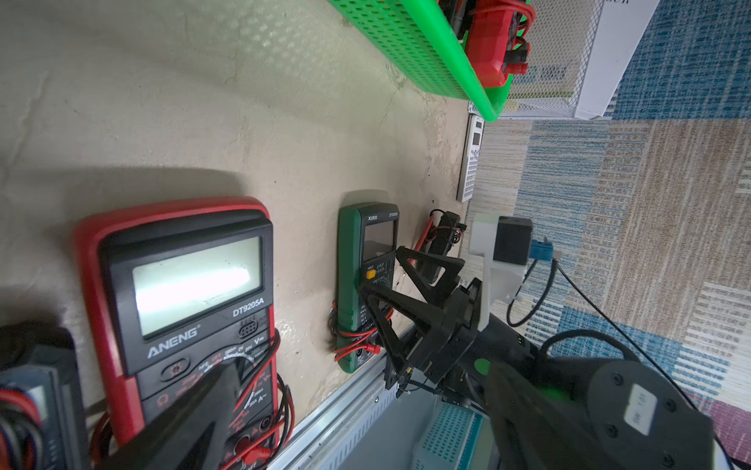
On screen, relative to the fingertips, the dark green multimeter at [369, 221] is higher.
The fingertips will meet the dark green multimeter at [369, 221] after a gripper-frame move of 0.6 cm right, 2.3 cm down and 17.1 cm forward.
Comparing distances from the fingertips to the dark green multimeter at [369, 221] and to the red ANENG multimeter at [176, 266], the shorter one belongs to the red ANENG multimeter.
